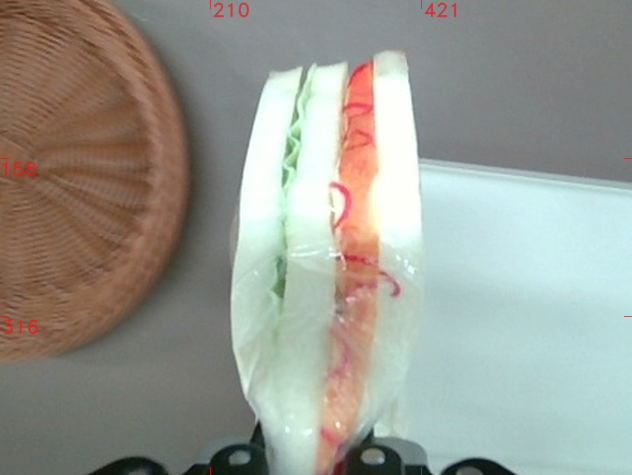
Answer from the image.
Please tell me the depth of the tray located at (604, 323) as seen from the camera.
Around 18.6 inches.
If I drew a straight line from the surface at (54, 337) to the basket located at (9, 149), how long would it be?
About 5.9 inches, straight-line.
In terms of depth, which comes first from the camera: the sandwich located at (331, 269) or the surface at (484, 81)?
Pretty sure it's the sandwich located at (331, 269).
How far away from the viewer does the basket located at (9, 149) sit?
Maybe 18.5 inches.
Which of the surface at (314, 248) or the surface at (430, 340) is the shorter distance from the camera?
The surface at (314, 248) is closest.
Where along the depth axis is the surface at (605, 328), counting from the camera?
Looks like 18.6 inches.
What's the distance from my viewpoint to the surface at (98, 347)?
19.8 inches, roughly.
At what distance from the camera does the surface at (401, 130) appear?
It's 6.8 inches away.
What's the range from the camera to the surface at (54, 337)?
Its depth is about 17.6 inches.
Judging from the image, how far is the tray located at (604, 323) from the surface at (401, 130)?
Somewhere around 15.2 inches.
